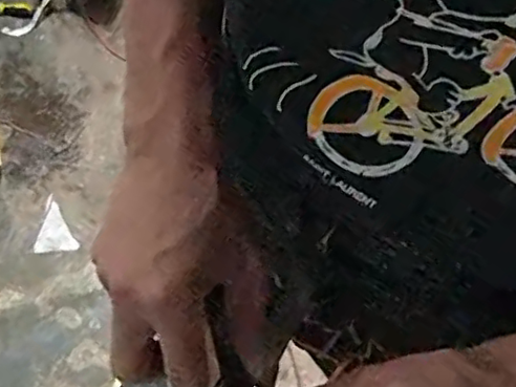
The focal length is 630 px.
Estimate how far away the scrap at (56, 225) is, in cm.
140.6
